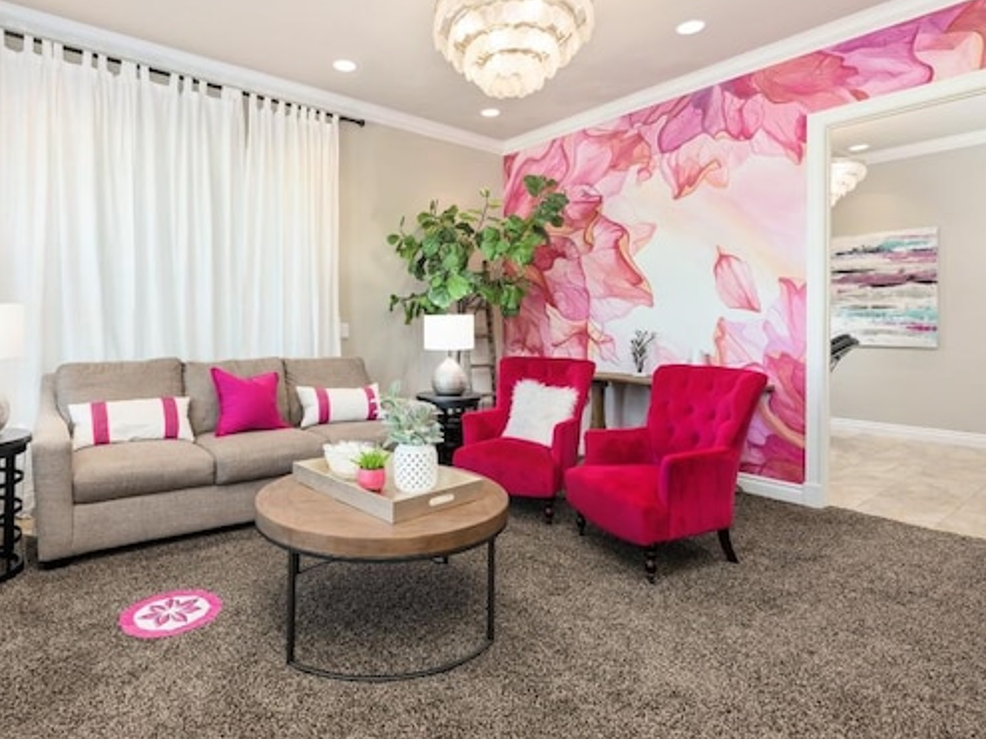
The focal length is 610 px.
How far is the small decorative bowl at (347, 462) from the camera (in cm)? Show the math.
Edge pixels: (322, 447), (371, 447)
Actual size ≈ 19.6 cm
Apparent size = 371 - 322 = 49 px
Depth = focal length × actual size / apparent size = 610 × 19.6 / 49 = 244.0 cm
